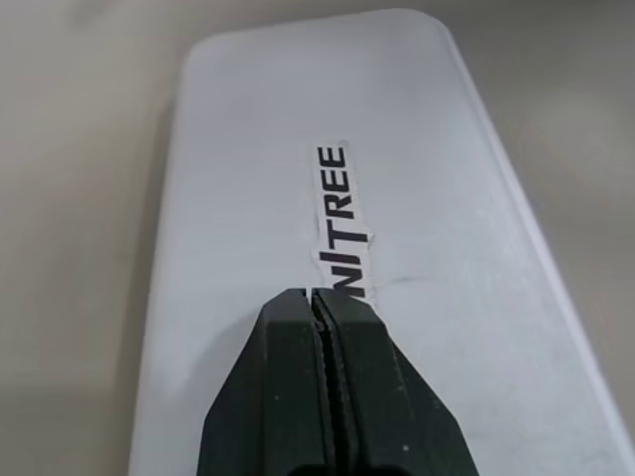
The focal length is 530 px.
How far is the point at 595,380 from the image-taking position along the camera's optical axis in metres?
0.093

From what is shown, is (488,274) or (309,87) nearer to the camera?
(488,274)

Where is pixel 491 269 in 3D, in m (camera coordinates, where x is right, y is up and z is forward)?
(0.034, -0.006, 0.107)

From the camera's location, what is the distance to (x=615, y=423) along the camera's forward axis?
88 millimetres

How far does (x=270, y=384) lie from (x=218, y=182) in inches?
2.81

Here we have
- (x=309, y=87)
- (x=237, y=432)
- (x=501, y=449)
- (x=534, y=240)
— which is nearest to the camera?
(x=237, y=432)

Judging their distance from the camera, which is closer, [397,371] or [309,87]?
[397,371]

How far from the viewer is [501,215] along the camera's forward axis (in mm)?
116

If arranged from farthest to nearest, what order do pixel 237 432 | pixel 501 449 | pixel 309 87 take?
pixel 309 87 → pixel 501 449 → pixel 237 432

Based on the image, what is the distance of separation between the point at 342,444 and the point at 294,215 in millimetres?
64

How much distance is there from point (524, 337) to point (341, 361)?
43mm

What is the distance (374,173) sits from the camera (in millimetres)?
125

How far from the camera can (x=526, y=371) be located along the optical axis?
93 mm

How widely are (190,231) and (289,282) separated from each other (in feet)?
0.087

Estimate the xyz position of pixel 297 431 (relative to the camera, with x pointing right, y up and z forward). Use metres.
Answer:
(-0.002, -0.022, 0.059)

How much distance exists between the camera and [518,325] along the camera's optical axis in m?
0.099

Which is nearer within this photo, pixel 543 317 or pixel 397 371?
pixel 397 371

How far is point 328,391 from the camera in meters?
0.068

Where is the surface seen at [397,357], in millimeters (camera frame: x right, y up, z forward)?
(11, -17, 73)

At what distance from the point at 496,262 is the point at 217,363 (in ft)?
0.191

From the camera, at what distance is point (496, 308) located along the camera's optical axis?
10.1 centimetres

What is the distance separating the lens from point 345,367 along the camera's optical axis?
69 millimetres

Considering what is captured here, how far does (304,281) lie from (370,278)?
0.53 inches
